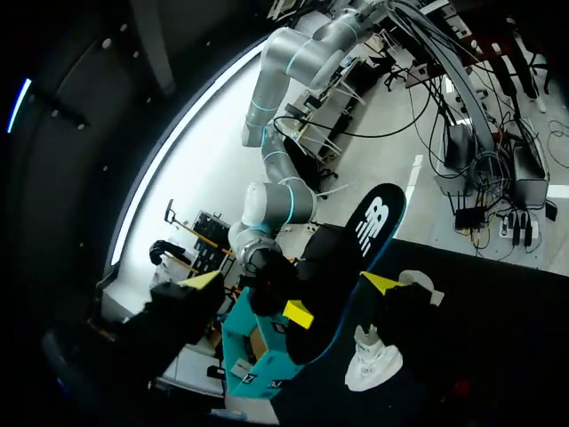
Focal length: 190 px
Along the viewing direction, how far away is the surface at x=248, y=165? 3.22 meters
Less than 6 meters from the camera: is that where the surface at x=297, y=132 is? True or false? True
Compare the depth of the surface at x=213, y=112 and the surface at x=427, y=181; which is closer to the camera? The surface at x=427, y=181
